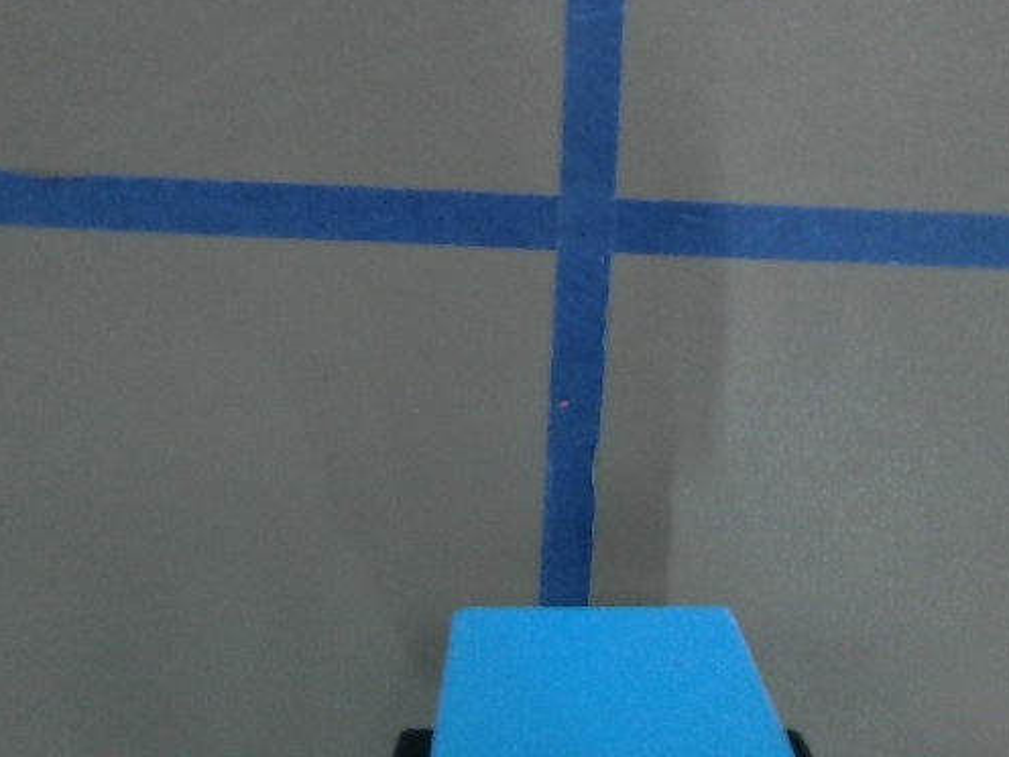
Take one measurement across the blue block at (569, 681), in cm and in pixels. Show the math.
True span ≈ 4.7 cm
Endpoints: (442, 681), (761, 681)
Apparent span = 761 - 442 = 319 px
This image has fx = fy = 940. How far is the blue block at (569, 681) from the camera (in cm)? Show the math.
Depth = focal length × true span / apparent span = 940 × 4.7 / 319 = 13.8 cm
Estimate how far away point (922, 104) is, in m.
0.163
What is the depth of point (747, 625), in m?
0.183
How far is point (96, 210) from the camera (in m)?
0.168
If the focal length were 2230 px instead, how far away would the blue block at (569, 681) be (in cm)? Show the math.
Depth = focal length × true span / apparent span = 2230 × 4.7 / 319 = 32.9 cm
